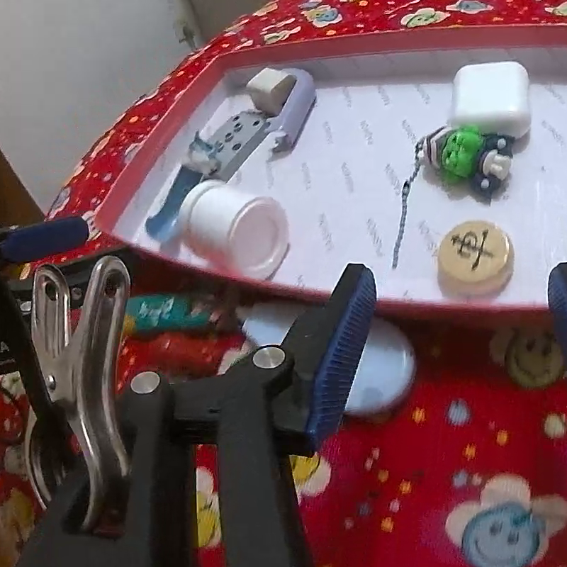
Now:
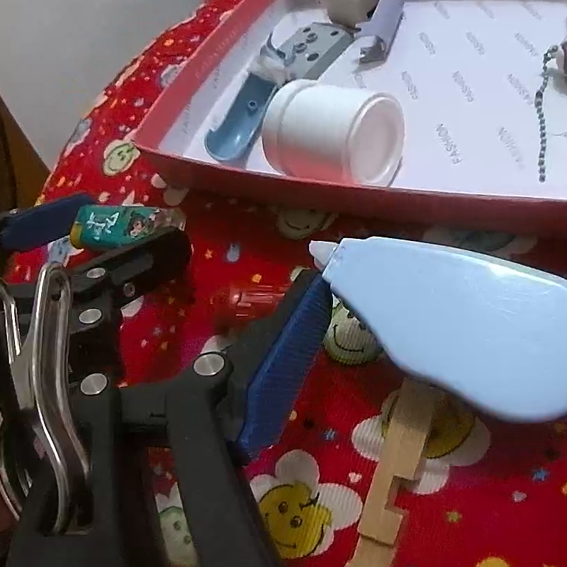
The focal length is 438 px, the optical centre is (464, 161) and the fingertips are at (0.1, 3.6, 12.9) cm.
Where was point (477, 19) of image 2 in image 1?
[374, 106]
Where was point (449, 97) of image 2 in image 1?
[334, 188]
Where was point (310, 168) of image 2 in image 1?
[208, 258]
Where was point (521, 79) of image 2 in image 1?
[396, 168]
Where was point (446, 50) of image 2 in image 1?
[342, 140]
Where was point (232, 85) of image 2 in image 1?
[174, 171]
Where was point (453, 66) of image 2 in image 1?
[343, 156]
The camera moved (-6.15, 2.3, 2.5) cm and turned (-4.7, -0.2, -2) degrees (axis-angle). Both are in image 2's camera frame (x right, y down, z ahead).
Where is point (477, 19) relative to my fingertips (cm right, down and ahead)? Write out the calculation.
Match in image 1: (374, 106)
Lens distortion: small
Corrected for the turn = (374, 106) rotated by (4.7, 0.2, 2) degrees = (377, 66)
Shift in x = 377 − 477 = -100 px
Pixels from centre = 377 − 464 = -87 px
Depth = (focal length × move right − pixels from centre × move ahead) ÷ shift = (438 × (-6.15) − (-87) × 2.5) ÷ (-100) = (-2693.7 − (-217.5)) ÷ (-100) = -2476.2 ÷ (-100) = 24.8 cm
Right of the camera ≈ 0.8 cm
Down from the camera ≈ -8.3 cm
From the fingertips = (right, down, depth) − fingertips = (0.8, -8.3, 24.8) − (0.1, 3.6, 12.9) = (0.7, -11.9, 11.9) cm
Would the fingertips close on that exact spot? no
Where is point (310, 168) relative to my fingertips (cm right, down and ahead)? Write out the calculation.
Match in image 1: (208, 258)
Lens distortion: too large to triangulate
Depth by eye ≈ 14.8 cm
Right of the camera ≈ -5.4 cm
Down from the camera ≈ 0.2 cm
From the fingertips = (right, down, depth) − fingertips = (-5.4, 0.2, 14.8) − (0.1, 3.6, 12.9) = (-5.5, -3.4, 1.9) cm
Would the fingertips close on that exact spot? no
